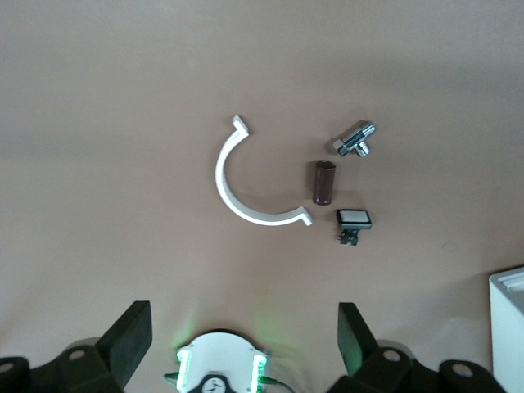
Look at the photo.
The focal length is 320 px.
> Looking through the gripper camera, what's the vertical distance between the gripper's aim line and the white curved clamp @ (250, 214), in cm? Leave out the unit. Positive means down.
-0.9
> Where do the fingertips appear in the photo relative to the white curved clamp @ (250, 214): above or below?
below
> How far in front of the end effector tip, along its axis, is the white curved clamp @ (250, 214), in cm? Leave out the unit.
34.1
